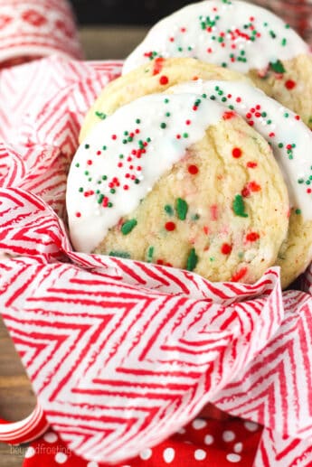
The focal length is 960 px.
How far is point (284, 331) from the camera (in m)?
0.308
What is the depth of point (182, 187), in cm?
31.6
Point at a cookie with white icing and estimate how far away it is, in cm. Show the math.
Pixel: (179, 188)
Edges: (74, 161), (288, 217)
Size in the image = √((288 − 74)² + (217 − 161)²) = 221 px
Real size ≈ 7.3 cm
Depth = focal length × real size / size in the image = 960 × 7.3 / 221 = 31.7 cm
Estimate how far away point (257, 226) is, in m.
0.315
